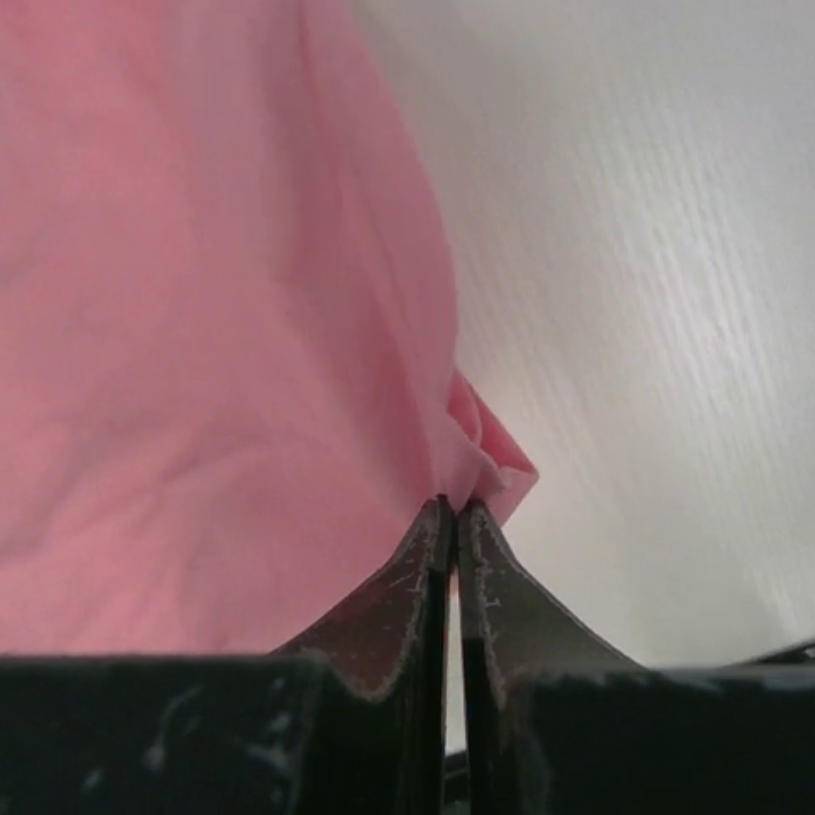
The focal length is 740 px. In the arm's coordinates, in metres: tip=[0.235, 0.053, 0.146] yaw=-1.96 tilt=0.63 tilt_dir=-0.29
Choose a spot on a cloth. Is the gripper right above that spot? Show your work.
Cloth: pixel (123, 415)
Spot straight below the gripper: (488, 381)
Offset right in the picture ≈ -0.143 m
Offset up in the picture ≈ -0.017 m
Picture right, in the arm's axes = (cos(yaw), sin(yaw)) = (cos(-1.96), sin(-1.96)) = (-0.379, -0.925)
Picture up, in the arm's axes = (-sin(yaw), cos(yaw)) = (0.925, -0.379)
Move = offset right · picture right + offset up · picture up = -0.143 · (-0.379, -0.925) + (-0.017) · (0.925, -0.379) = (0.038, 0.139) m
Target = tip + move = (0.235, 0.053) + (0.038, 0.139) = (0.273, 0.192) m
Length of the move = √(0.038² + 0.139²) = 0.144 m
Lined up (within 0.02 m)? 0.144 ≥ 0.02, so no
